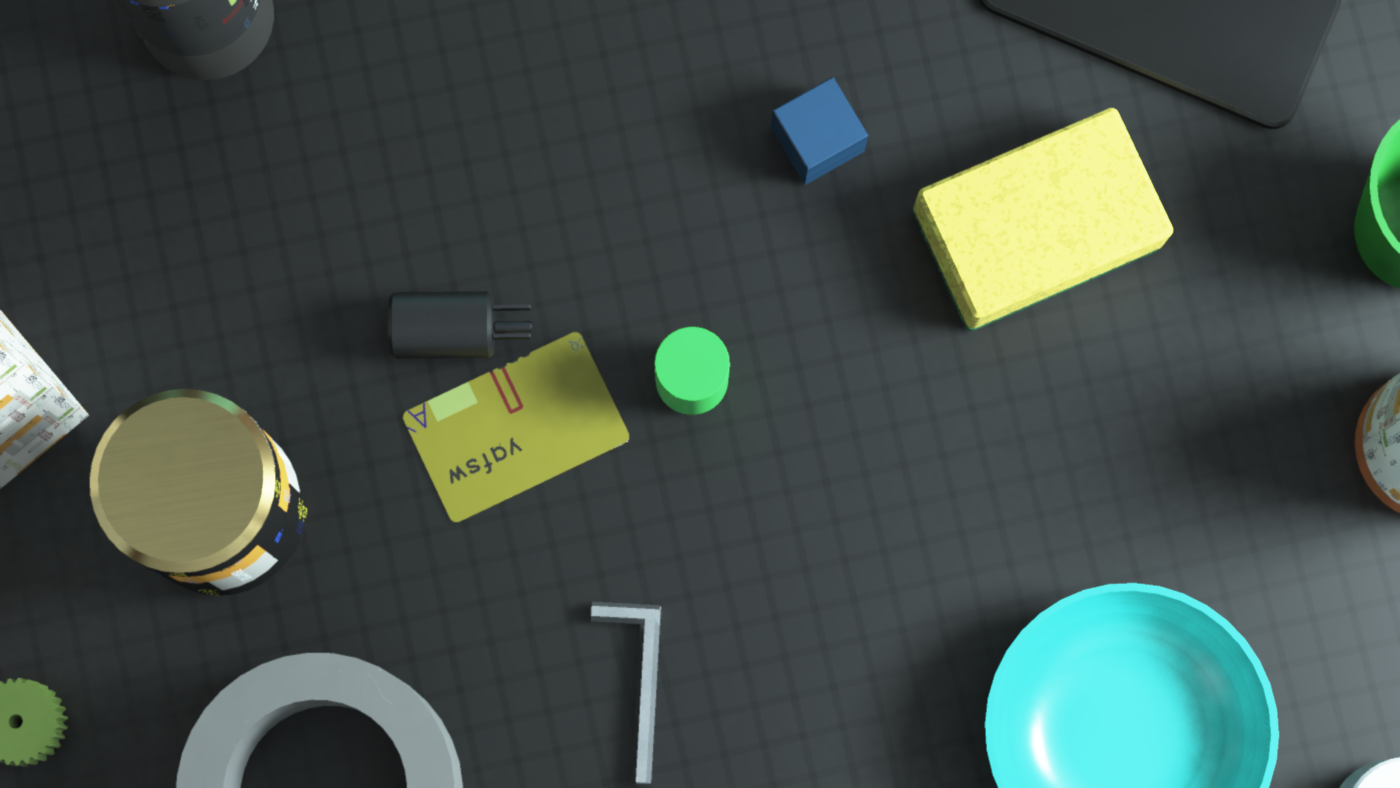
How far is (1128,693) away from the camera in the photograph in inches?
50.43

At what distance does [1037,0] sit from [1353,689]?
1.090 feet

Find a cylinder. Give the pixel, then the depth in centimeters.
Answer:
[691, 370], 126.5 centimeters

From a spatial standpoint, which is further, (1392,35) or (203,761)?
(1392,35)

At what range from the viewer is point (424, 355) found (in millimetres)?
1288

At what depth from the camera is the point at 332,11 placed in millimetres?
1330

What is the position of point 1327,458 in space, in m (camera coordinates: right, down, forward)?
(0.274, 0.028, 1.301)

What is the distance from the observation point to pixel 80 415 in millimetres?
1291

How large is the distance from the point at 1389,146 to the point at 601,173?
0.340 metres

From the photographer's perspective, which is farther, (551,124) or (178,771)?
(551,124)

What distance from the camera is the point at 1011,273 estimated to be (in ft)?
4.191

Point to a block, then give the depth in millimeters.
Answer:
(819,130), 1292 millimeters

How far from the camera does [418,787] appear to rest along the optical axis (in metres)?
1.229

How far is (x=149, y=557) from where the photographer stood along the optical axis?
3.877ft

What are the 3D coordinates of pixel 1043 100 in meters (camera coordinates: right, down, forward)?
(0.153, -0.131, 1.326)

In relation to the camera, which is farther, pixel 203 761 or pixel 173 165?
pixel 173 165

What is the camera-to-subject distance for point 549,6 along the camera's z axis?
4.368 ft

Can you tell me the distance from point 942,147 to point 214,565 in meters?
0.375

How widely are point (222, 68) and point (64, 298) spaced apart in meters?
0.123
